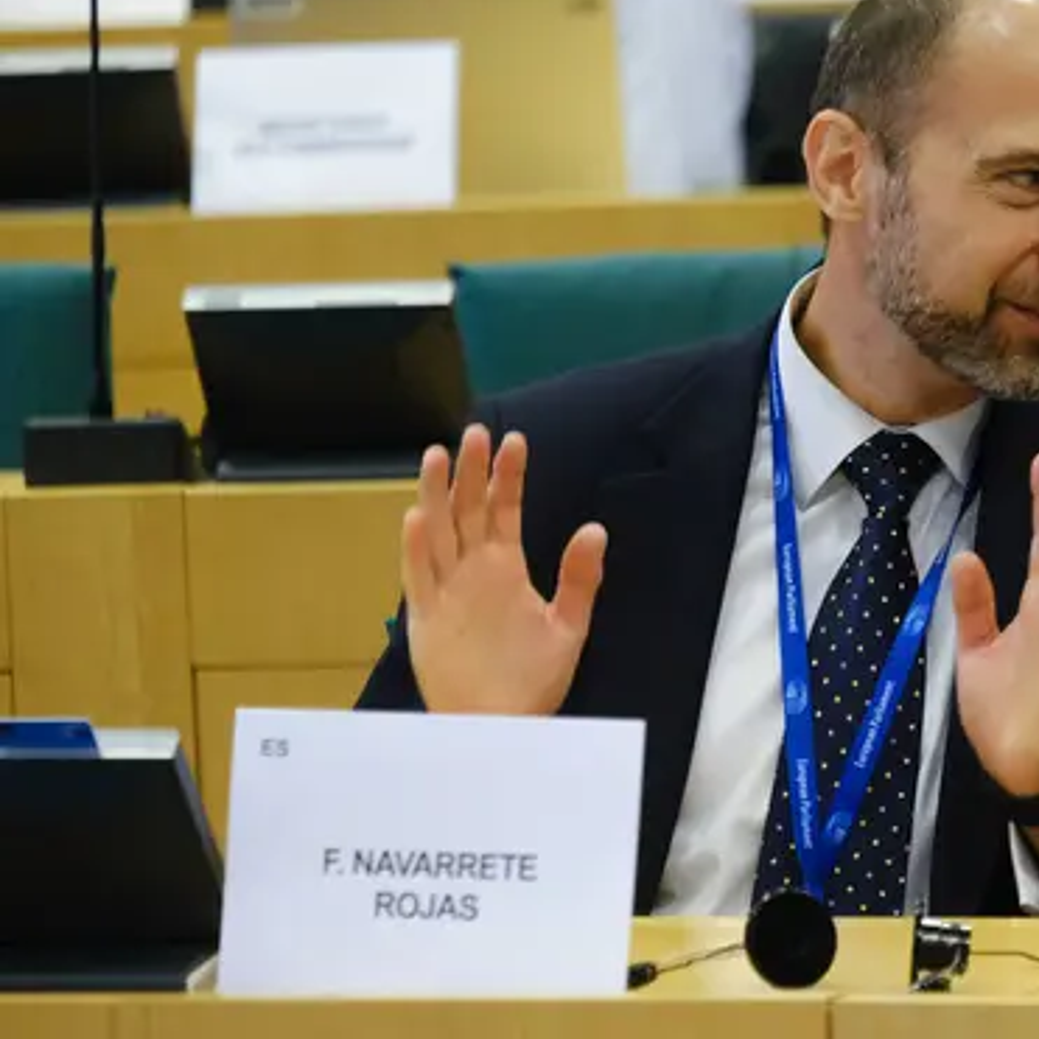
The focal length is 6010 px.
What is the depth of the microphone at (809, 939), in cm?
352.5
